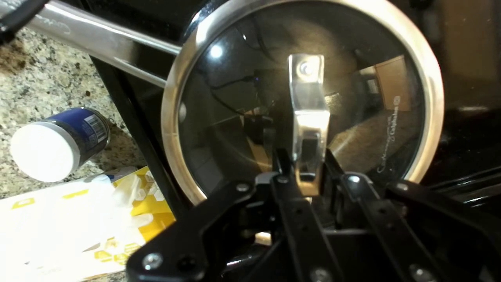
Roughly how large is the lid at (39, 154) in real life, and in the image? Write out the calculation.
Physical size ≈ 6.6 cm
Edges: (21, 170), (67, 132)
Size in the image = √((67 - 21)² + (170 - 132)²) = 60 px
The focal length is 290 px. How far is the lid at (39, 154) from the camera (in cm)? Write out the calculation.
Distance = focal length · physical size / size in the image = 290 · 6.6 / 60 = 31.9 cm
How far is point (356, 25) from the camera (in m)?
0.168
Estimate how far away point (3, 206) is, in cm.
36.8
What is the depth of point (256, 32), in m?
0.173
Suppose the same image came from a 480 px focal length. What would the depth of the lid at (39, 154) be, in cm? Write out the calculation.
Distance = focal length · physical size / size in the image = 480 · 6.6 / 60 = 52.8 cm
